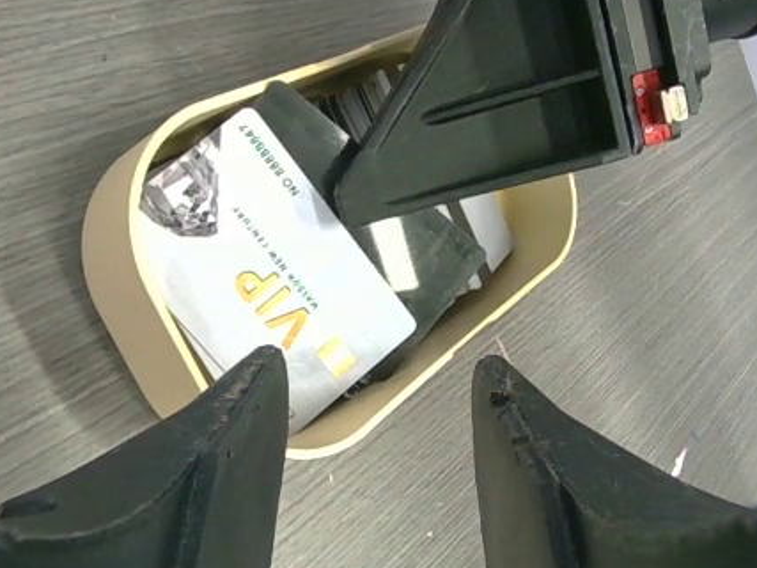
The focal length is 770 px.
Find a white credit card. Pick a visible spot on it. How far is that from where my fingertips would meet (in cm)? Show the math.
Where the fingertips would meet: pixel (377, 370), depth ≈ 14.9 cm
White credit card: pixel (272, 281), depth ≈ 22.9 cm
Ahead = object depth - fingertip depth = 22.9 - 14.9 = 8.0 cm
Right of the fingertips ≈ -3.3 cm
Down from the fingertips ≈ -1.7 cm
Distance = √(ahead² + right² + down²) = √(8.0² + (-3.3)² + (-1.7)²) = 8.8 cm
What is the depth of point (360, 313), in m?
0.243
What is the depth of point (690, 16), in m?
0.194
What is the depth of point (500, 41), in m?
0.209
